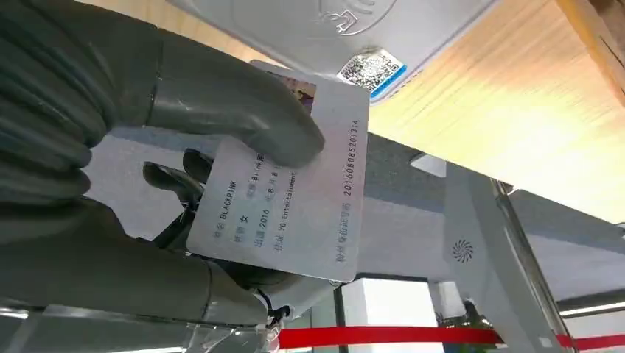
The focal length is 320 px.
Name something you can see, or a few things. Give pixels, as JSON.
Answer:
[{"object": "card", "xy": [288, 191]}]

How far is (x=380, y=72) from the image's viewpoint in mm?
150

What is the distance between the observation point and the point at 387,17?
12.7cm

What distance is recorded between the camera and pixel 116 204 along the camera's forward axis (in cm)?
188.4
